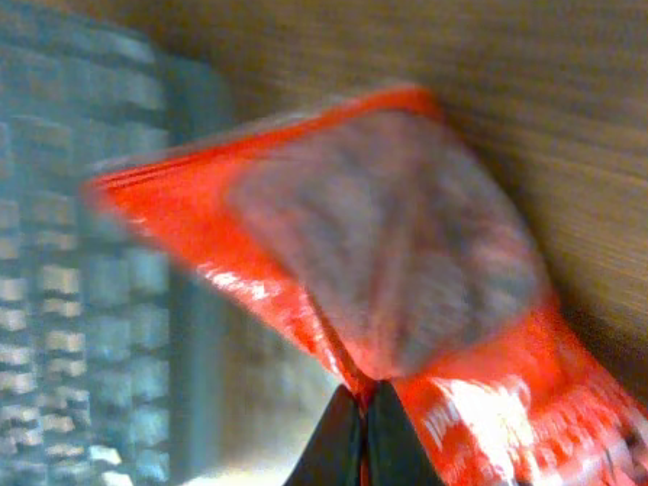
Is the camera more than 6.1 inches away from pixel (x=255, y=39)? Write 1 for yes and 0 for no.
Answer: 1
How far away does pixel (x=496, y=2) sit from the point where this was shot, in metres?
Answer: Somewhere near 0.140 metres.
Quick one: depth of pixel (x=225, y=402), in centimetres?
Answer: Depth: 34.5 centimetres.
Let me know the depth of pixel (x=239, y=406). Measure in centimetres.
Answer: About 32.7 centimetres from the camera.
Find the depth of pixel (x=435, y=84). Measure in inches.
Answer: 6.4 inches or so.
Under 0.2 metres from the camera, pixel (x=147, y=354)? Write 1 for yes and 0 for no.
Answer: 0
